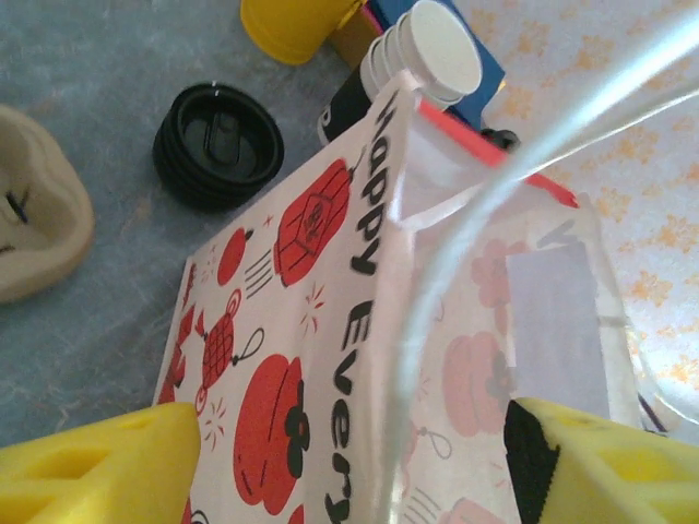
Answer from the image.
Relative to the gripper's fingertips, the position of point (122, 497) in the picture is lower.
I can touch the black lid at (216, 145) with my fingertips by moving 0.105 m left, 0.009 m up and 0.271 m forward.
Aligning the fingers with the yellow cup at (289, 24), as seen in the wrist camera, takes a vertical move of 0.101 m up.
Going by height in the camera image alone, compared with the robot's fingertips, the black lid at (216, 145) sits higher.
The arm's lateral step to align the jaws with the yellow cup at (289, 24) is 0.062 m left.
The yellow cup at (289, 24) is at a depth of 0.427 m.
